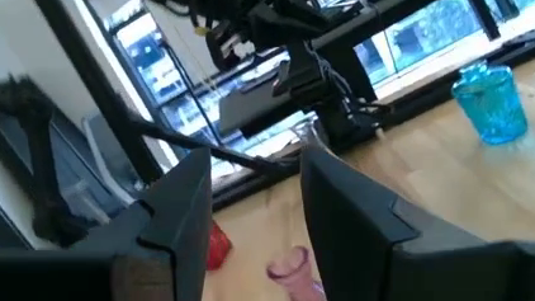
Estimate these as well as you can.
Judging from the image, the blue vase @ (484, 90) is about 0.103 m long.
Between the pink bottle-like vase @ (290, 268) and the blue vase @ (484, 90), the object deeper in the scene is the blue vase.
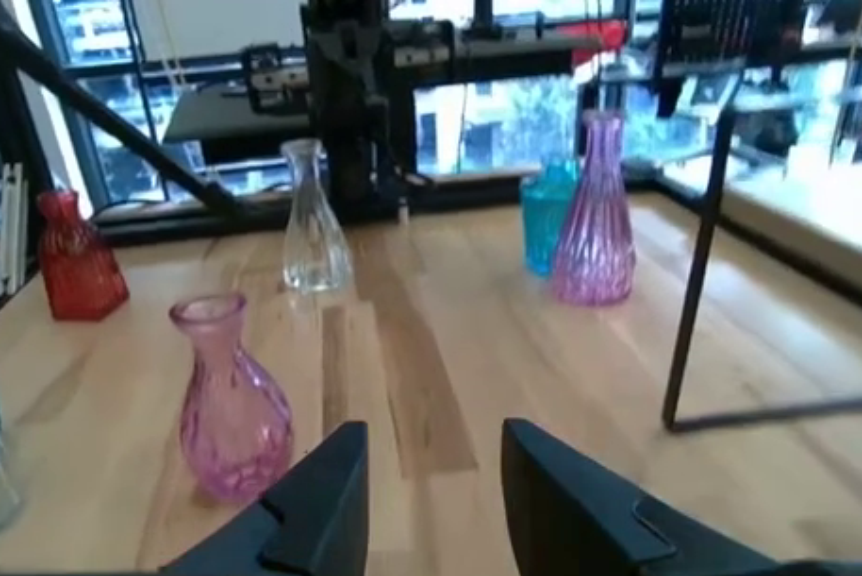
Judging from the image, the ribbed red vase @ (80, 271) is about 0.115 m long.
Between the pink bottle-like vase @ (236, 418) and the ribbed red vase @ (80, 271), the object deeper in the scene is the ribbed red vase.
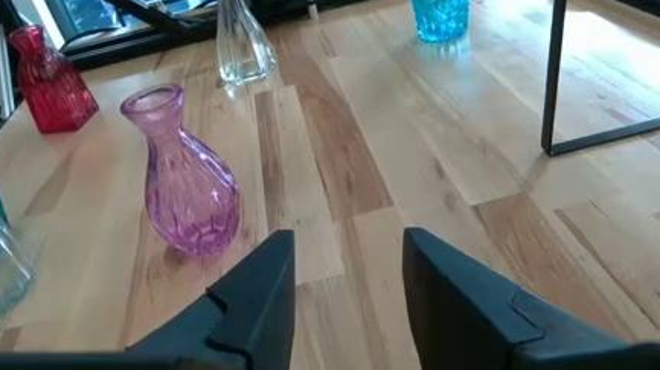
Judging from the image, the red vase @ (58, 96) is about 0.117 m long.
Between the pink bottle-like vase @ (191, 185) and the red vase @ (58, 96), the object deeper in the scene is the red vase.
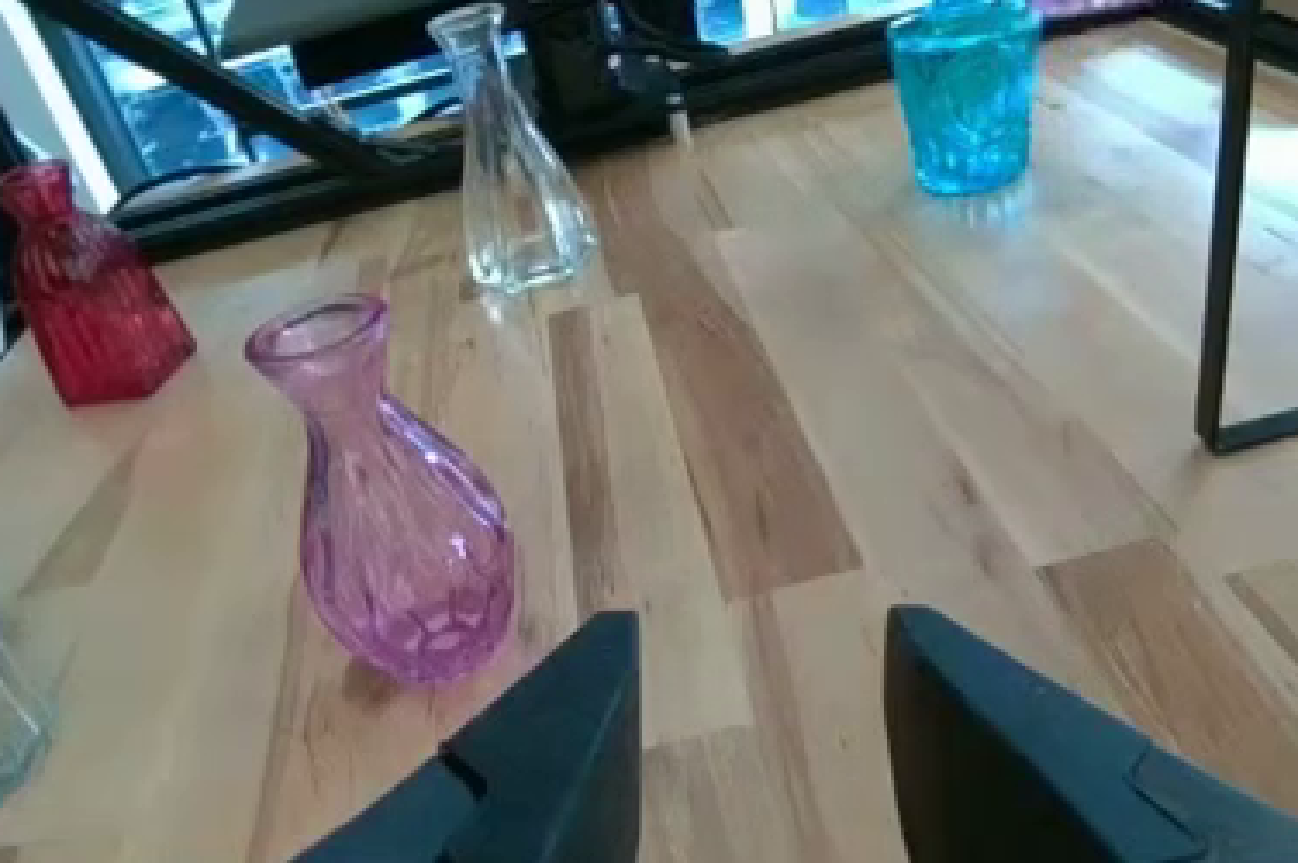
Between the red vase @ (105, 322) and the pink bottle-like vase @ (405, 519), the object deeper in the scene is the red vase.
